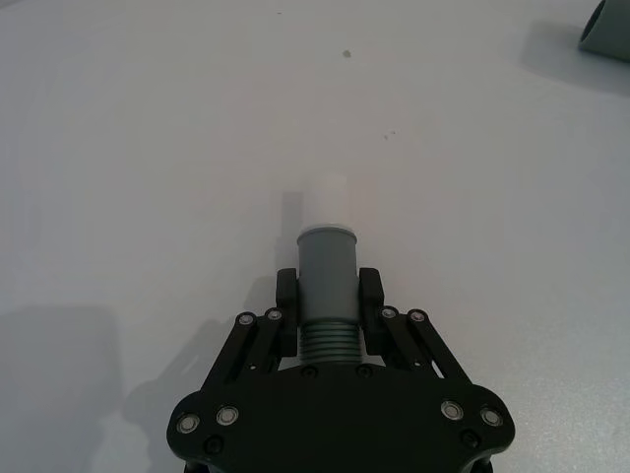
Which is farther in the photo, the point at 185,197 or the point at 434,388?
the point at 185,197

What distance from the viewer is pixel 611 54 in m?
0.230

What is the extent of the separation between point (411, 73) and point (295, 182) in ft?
0.363

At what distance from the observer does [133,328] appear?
0.162 m

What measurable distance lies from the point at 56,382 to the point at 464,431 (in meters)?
0.150

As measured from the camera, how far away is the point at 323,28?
0.831 ft

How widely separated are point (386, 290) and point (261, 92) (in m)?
0.134

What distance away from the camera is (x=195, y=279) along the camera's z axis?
6.83 inches

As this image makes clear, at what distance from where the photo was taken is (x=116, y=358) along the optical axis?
0.514 feet

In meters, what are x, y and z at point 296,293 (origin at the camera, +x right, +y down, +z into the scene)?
(-0.007, 0.022, 0.157)

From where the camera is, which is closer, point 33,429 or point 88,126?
point 33,429

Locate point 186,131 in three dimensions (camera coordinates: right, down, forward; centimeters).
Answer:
(-6.9, -5.7, 20.8)

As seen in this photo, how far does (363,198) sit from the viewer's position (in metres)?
0.198

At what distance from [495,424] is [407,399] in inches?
0.90

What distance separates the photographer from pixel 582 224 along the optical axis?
19.6 cm

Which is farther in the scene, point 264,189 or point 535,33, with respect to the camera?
point 535,33

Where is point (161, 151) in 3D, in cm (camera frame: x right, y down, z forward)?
(-8.0, -4.5, 20.2)

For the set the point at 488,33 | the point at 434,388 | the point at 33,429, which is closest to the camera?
the point at 434,388

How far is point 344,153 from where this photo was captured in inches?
8.26

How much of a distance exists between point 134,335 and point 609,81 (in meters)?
0.311

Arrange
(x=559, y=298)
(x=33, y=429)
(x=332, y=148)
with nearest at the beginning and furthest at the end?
(x=33, y=429), (x=559, y=298), (x=332, y=148)

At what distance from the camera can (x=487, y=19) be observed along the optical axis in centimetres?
27.2

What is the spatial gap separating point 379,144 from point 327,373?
5.51 inches
